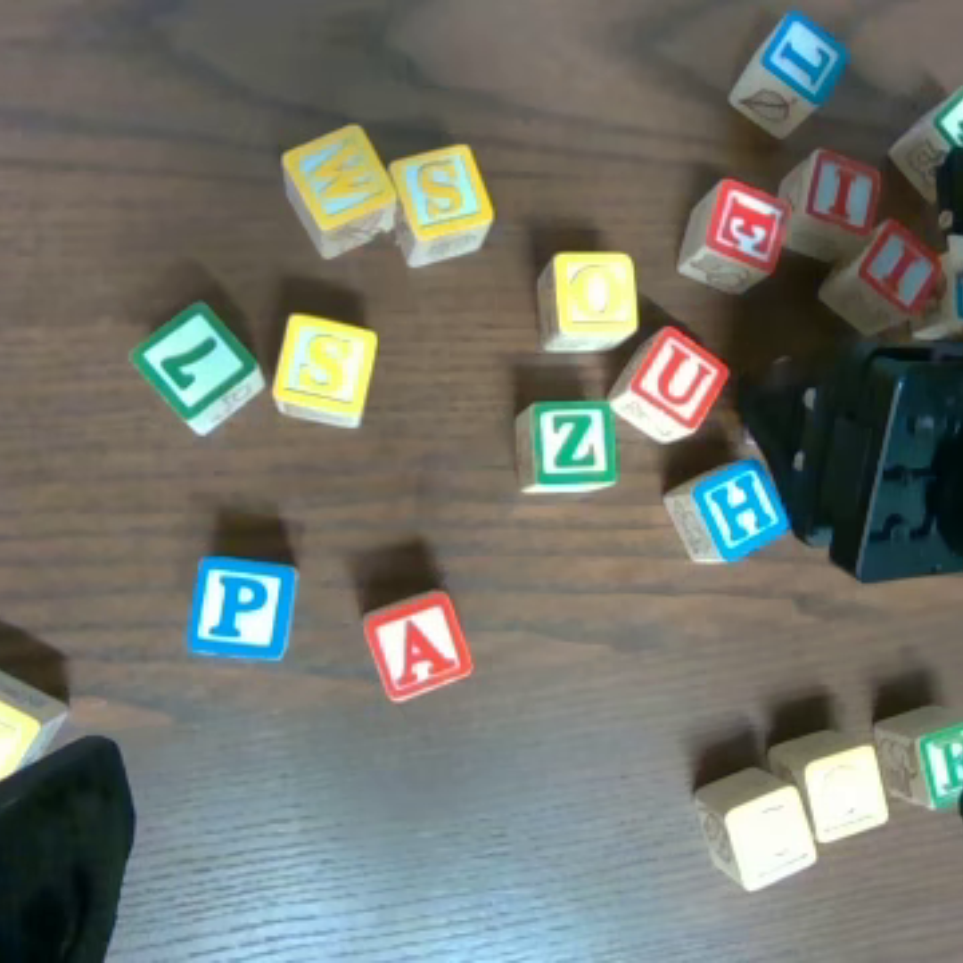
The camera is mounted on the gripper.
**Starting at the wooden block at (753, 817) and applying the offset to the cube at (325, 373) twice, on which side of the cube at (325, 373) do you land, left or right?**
Left.

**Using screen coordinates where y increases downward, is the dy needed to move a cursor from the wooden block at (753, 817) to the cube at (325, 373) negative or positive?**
Negative.

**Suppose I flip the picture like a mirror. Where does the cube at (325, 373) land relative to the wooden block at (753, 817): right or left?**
Right.

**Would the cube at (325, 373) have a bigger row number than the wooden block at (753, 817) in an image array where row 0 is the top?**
No.

